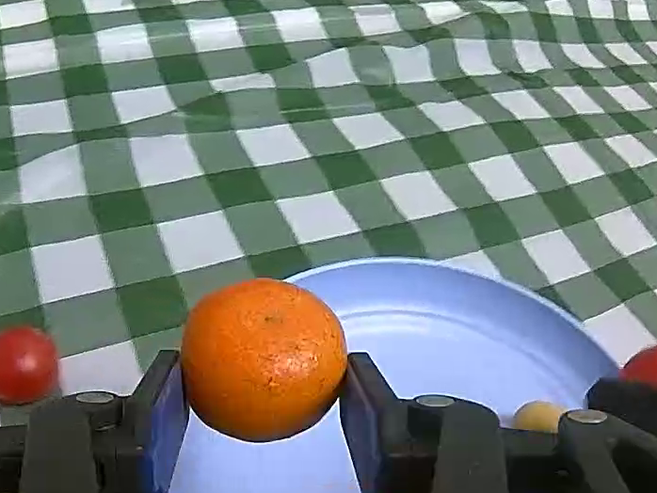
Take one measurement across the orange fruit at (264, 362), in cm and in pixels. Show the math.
Real size ≈ 3.5 cm
Edges: (254, 279), (274, 439)
Apparent size = √((274 - 254)² + (439 - 279)²) = 161 px
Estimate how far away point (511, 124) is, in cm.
43.7
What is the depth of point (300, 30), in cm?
47.9
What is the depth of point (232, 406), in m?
0.136
